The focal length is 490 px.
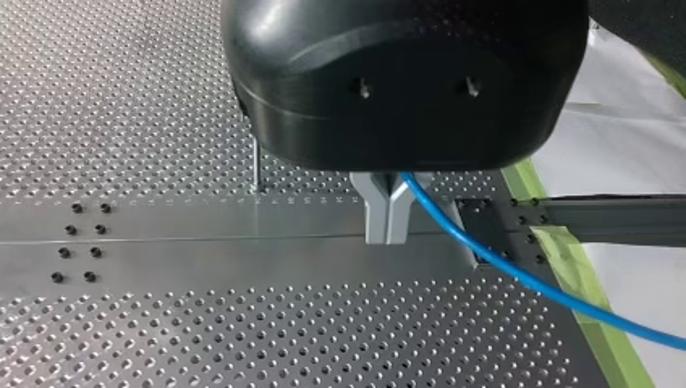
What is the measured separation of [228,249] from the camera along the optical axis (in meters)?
0.541

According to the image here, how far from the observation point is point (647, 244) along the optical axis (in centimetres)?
63.1

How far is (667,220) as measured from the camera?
658mm

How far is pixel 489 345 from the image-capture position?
51.0 cm

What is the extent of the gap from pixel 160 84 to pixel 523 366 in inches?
23.44

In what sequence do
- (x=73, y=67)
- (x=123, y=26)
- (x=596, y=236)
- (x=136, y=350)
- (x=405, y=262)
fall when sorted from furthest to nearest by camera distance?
(x=123, y=26) > (x=73, y=67) > (x=596, y=236) > (x=405, y=262) > (x=136, y=350)

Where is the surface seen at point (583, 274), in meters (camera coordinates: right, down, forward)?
(0.278, 0.077, 0.585)

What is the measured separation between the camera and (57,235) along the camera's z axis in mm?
525

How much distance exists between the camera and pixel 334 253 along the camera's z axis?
557 millimetres

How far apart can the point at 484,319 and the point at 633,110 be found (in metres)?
0.524

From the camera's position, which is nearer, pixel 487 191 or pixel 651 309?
pixel 651 309

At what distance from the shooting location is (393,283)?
541 millimetres

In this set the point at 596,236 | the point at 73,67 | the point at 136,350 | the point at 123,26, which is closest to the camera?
the point at 136,350

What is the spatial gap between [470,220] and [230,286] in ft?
0.978

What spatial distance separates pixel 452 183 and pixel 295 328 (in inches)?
11.61

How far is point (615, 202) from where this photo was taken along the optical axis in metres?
0.665

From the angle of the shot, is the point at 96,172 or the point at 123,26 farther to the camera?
the point at 123,26

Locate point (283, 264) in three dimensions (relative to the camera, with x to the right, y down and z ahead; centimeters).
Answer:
(-7.1, 6.0, 53.9)

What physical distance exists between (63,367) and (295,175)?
1.056 feet

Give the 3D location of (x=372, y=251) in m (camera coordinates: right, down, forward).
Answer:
(0.028, 0.049, 0.565)

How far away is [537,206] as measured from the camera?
649 millimetres

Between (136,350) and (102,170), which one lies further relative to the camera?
(102,170)

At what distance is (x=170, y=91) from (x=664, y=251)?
0.694 metres
